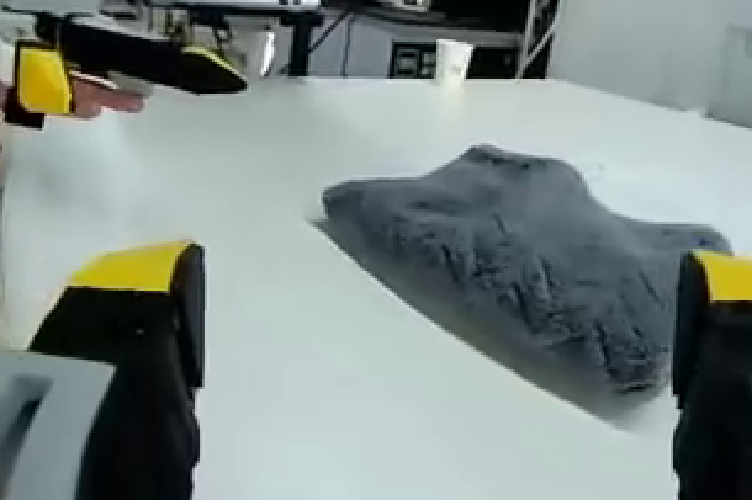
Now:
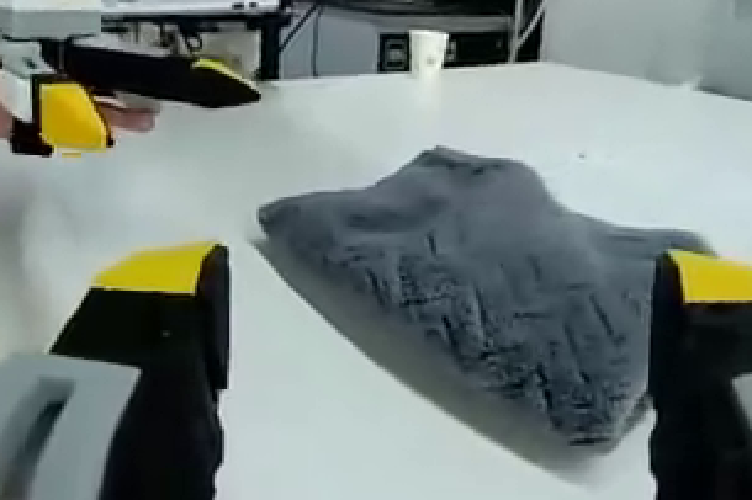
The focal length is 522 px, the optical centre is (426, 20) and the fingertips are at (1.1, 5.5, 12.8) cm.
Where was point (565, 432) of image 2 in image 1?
[620, 380]
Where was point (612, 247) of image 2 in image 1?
[649, 240]
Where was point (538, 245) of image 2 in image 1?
[586, 232]
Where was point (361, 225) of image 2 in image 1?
[424, 208]
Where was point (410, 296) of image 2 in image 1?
[483, 267]
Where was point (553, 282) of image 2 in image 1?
[607, 257]
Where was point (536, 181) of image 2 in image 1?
[577, 178]
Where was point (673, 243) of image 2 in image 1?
[701, 241]
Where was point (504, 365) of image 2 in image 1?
[567, 323]
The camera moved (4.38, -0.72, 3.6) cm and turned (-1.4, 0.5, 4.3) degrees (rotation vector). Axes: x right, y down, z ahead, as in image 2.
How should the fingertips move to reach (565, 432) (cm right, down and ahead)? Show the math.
Same point in image 1: (620, 380)
Lens distortion: too large to triangulate
Depth ≈ 14.9 cm
Right of the camera ≈ 5.4 cm
Down from the camera ≈ 15.9 cm
From the fingertips = (right, down, depth) - fingertips = (5.4, 15.9, 14.9) - (1.1, 5.5, 12.8) = (4.3, 10.4, 2.1) cm
If I closed now, would that point be between the fingertips? no
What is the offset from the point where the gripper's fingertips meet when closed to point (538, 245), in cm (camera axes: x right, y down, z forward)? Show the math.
Same point in image 1: (586, 232)
Lens distortion: too large to triangulate
Depth ≈ 25.1 cm
Right of the camera ≈ 5.9 cm
Down from the camera ≈ 11.8 cm
From the fingertips = (right, down, depth) - fingertips = (5.9, 11.8, 25.1) - (1.1, 5.5, 12.8) = (4.8, 6.3, 12.3) cm
If I closed now, would that point be between the fingertips? no
